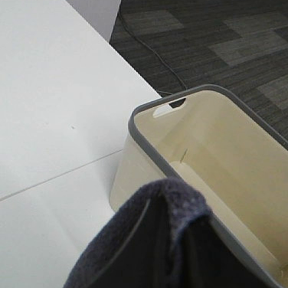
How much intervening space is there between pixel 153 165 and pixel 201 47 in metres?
2.40

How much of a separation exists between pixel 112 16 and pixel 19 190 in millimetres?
1046

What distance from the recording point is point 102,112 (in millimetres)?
884

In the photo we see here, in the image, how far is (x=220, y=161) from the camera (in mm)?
775

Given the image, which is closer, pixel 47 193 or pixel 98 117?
pixel 47 193

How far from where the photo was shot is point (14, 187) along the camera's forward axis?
2.253ft

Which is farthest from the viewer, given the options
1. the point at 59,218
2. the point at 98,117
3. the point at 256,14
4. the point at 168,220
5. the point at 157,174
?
the point at 256,14

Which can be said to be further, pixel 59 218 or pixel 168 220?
pixel 59 218

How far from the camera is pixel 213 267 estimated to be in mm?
79

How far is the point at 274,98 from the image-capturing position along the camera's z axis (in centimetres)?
261.5

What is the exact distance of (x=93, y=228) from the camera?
67.7cm

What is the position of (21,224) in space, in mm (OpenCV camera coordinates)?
(-199, 130, 645)

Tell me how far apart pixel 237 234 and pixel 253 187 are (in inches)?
4.05

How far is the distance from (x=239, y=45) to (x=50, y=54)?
2.34m

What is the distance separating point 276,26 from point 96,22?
254.4 cm

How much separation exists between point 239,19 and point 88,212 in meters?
3.09

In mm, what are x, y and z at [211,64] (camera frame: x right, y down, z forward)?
(490, -573, 2683)

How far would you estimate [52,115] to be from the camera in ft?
2.73

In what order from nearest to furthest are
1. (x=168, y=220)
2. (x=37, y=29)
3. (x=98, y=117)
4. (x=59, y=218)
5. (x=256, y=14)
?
(x=168, y=220)
(x=59, y=218)
(x=98, y=117)
(x=37, y=29)
(x=256, y=14)

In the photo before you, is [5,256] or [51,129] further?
[51,129]

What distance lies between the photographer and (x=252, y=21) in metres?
3.41

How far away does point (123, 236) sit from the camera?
12.9cm

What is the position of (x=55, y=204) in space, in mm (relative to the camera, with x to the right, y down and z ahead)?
(-155, 105, 688)
